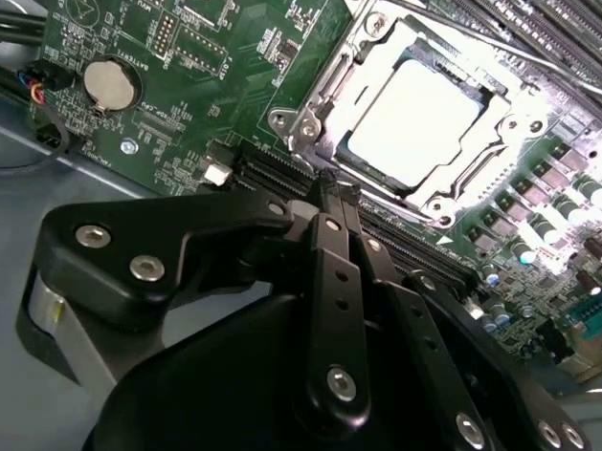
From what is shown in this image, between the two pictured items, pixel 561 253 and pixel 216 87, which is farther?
pixel 561 253

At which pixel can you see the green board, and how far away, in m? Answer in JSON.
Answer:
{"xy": [189, 83], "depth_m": 0.156}

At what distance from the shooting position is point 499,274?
20.1 cm

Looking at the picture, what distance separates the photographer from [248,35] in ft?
0.478

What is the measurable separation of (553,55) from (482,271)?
0.105 m

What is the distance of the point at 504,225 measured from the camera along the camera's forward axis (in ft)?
0.588

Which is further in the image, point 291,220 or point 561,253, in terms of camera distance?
point 561,253

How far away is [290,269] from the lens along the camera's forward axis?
0.364 feet

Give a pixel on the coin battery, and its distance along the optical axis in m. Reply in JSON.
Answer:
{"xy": [112, 83], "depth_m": 0.151}

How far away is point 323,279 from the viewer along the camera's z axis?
8.7cm

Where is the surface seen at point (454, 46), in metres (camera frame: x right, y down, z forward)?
(0.058, -0.068, 0.142)

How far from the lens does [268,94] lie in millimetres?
157

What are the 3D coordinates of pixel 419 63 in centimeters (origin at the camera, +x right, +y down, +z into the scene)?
(4.4, -6.1, 14.1)

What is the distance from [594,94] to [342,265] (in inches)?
5.29

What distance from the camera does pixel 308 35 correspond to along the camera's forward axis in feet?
0.475

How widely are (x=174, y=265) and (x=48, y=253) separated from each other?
2.2 cm

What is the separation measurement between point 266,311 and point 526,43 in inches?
5.54

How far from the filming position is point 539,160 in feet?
0.552

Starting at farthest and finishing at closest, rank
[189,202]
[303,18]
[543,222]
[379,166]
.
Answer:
[543,222] → [379,166] → [303,18] → [189,202]

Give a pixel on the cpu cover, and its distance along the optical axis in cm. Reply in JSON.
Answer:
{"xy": [312, 122], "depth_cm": 15.6}
